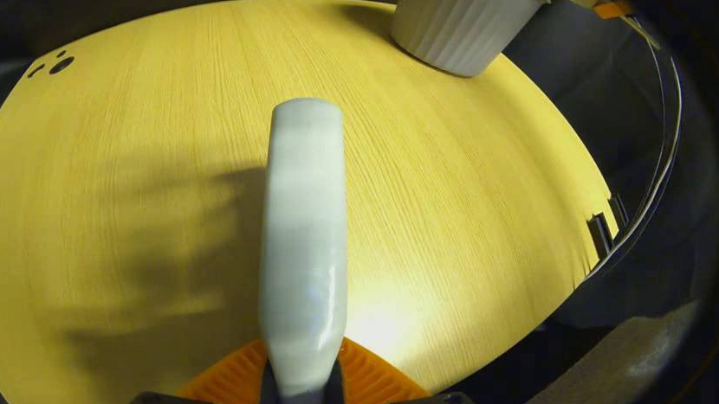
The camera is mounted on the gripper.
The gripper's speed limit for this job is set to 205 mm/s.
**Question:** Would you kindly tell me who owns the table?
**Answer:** Sorry, the photo can't show that.

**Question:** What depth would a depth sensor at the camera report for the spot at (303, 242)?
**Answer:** Around 9.2 centimeters.

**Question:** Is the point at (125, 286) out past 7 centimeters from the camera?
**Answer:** Yep.

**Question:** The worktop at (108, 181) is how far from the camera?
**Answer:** Around 15.2 centimeters.

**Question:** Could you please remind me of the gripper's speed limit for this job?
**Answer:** 205 mm/s

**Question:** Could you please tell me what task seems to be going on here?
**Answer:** The gripper seems to be holding or moving a smooth, pale, elongated object above a table.

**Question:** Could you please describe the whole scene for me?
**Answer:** A smooth, pale, elongated object rises from between orange gripper fingers at the bottom of the view. Behind it is a yellowish wood-grain table with a ribbed, whitish container near its far edge. The area around the table is mostly dark, with some thin cables on the right.

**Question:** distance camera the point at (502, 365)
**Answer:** Around 19.7 centimeters.

